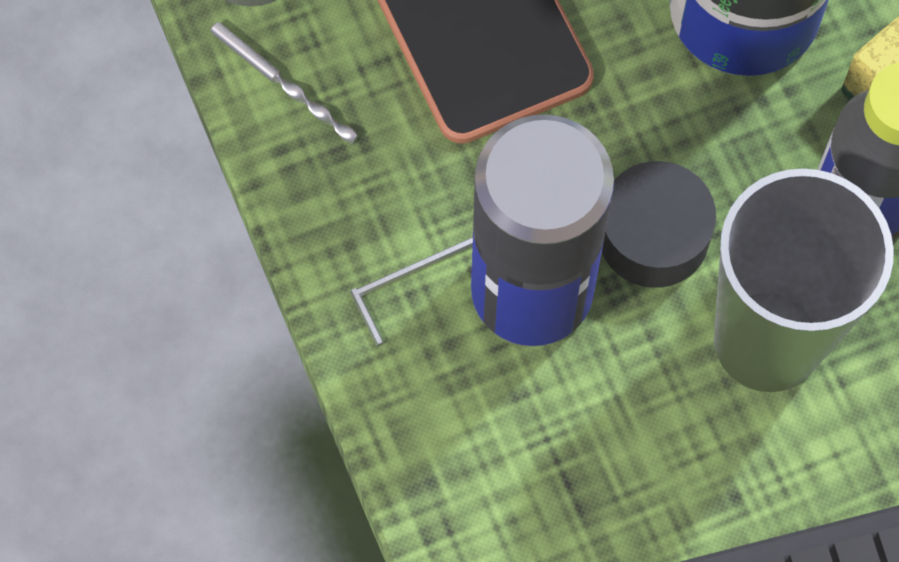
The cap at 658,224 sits 98.4 cm from the camera.
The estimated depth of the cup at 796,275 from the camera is 97.5 cm.
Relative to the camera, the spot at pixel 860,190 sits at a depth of 89.5 cm.
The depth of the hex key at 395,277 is 99.9 cm.
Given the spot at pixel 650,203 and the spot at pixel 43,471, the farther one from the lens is the spot at pixel 43,471.
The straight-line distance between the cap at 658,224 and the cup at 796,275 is 6.2 cm.
